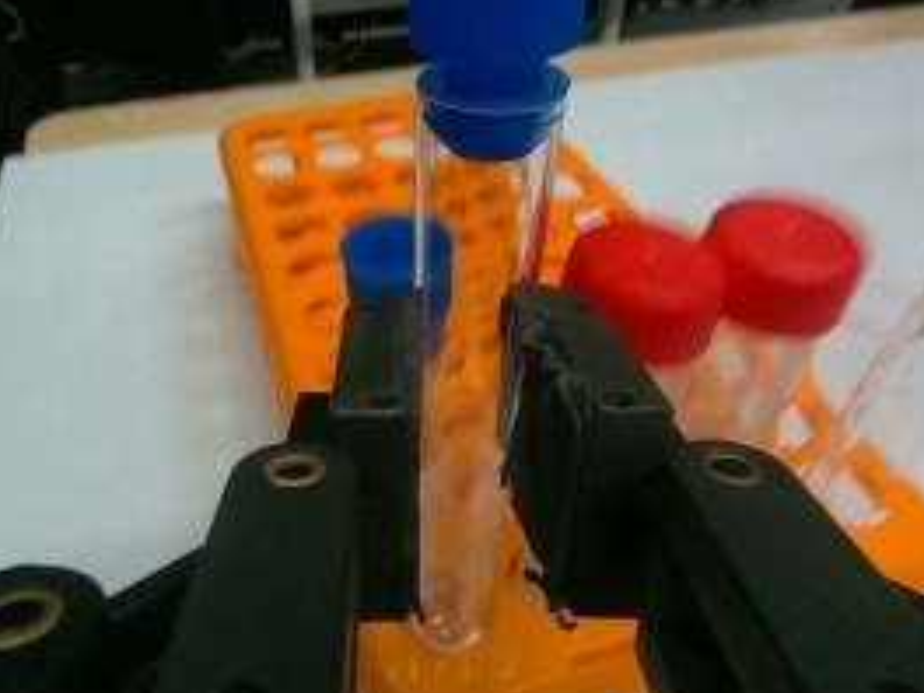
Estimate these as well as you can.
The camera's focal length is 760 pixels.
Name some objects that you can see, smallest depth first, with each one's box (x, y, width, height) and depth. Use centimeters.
- test tube with red cap: [700, 192, 168, 256], 9.9 cm
- test tube with red cap: [564, 220, 164, 218], 9.9 cm

